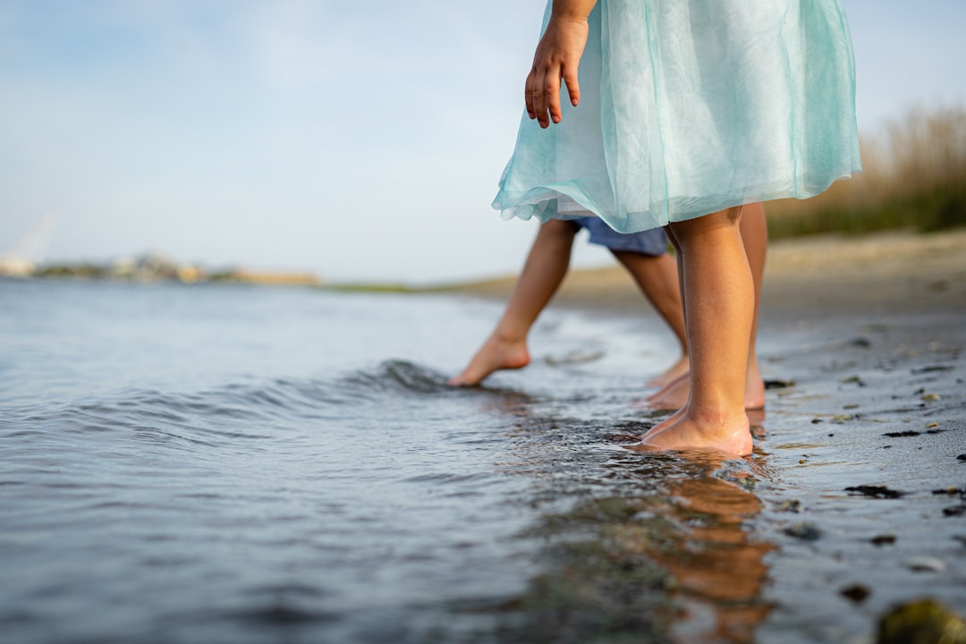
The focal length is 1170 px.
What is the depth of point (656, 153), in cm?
108.7
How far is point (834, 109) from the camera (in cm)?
112.6
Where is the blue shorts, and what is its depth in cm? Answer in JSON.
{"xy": [622, 240], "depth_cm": 171.5}
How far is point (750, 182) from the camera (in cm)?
107.7
